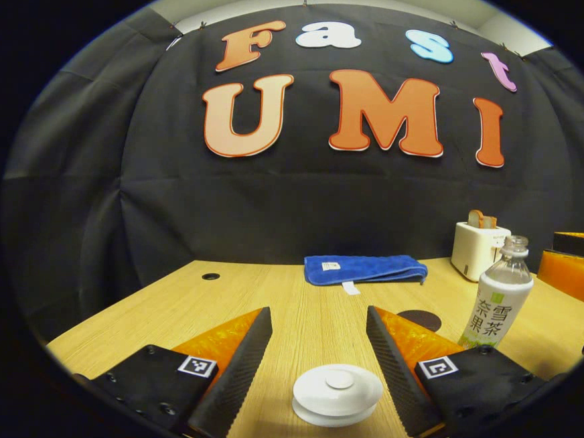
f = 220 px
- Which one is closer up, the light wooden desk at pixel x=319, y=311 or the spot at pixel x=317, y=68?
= light wooden desk at pixel x=319, y=311
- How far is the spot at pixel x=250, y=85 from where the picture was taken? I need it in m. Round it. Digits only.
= 0.59
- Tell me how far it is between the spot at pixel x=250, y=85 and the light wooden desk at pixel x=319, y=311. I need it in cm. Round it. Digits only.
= 78
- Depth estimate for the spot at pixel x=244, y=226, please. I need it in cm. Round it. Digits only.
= 70
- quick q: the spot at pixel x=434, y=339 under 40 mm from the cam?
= Nope.
